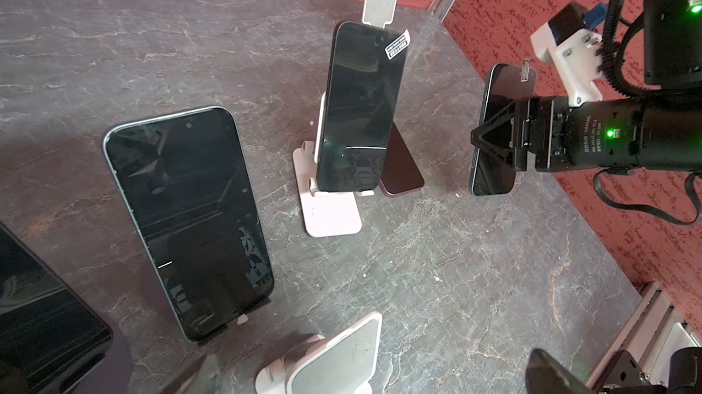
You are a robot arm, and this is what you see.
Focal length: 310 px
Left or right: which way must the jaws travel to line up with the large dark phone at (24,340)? The large dark phone at (24,340)? left.
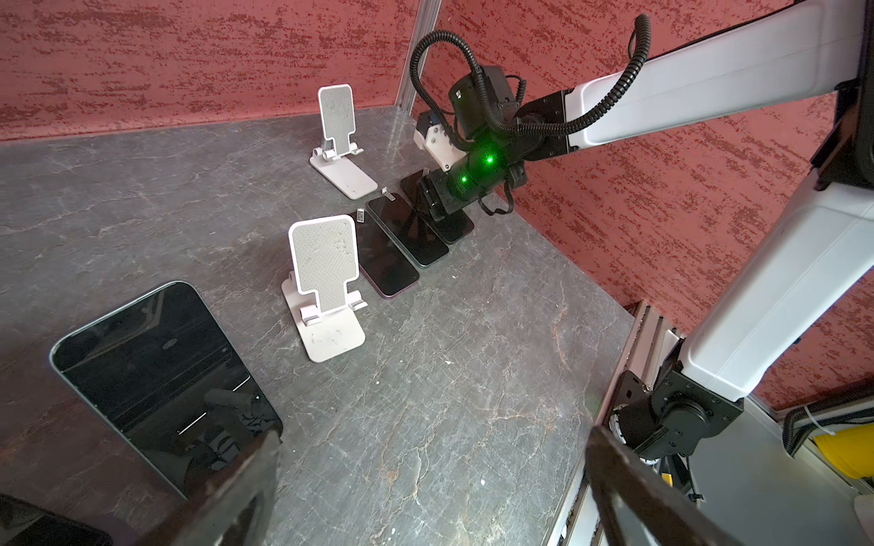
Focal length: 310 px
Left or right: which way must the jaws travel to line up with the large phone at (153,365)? The large phone at (153,365)? left.
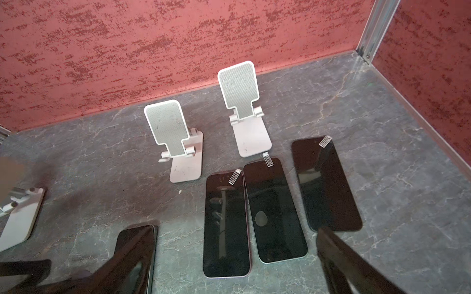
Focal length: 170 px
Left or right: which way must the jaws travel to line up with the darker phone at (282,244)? The darker phone at (282,244)? right.
